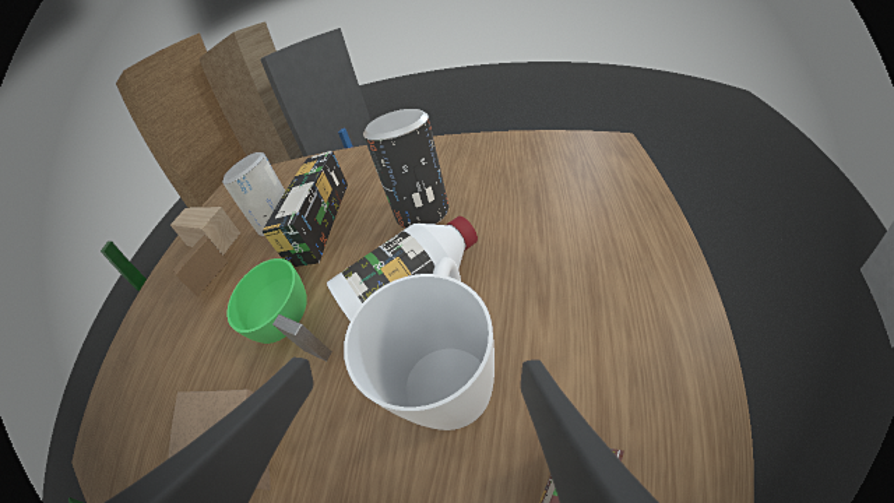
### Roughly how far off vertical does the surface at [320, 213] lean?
0°.

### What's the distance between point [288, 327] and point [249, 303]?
0.137 meters.

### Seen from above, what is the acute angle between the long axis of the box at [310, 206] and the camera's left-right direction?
88°.

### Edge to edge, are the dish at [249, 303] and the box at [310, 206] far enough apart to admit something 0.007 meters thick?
Yes.

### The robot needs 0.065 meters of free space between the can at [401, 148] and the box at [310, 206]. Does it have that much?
Yes.

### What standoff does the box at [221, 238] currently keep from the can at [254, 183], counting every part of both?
0.047 meters.

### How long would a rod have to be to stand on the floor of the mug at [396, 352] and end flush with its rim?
0.088 meters.

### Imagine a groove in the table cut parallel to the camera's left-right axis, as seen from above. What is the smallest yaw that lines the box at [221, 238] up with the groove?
17°.

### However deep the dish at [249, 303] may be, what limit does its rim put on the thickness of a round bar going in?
0.090 meters.

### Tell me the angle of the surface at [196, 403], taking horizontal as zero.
0°.

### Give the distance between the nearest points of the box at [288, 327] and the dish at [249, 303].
0.023 meters.

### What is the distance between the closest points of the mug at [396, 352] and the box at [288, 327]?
0.075 meters.

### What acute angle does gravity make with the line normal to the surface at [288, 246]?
90°.

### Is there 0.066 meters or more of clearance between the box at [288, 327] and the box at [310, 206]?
Yes.

